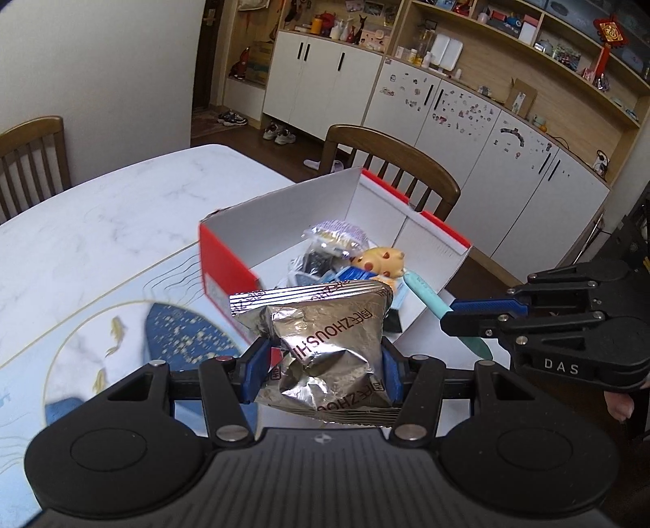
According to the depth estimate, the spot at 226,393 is 78mm from the camera.
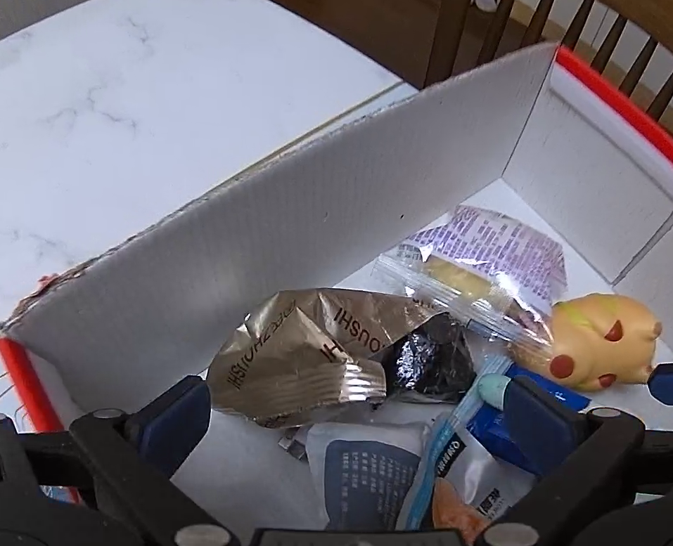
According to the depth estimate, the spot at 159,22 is 394mm from the camera.
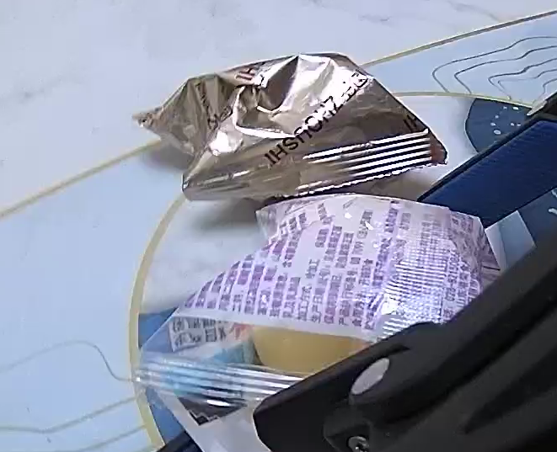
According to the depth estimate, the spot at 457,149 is 262mm from the camera.
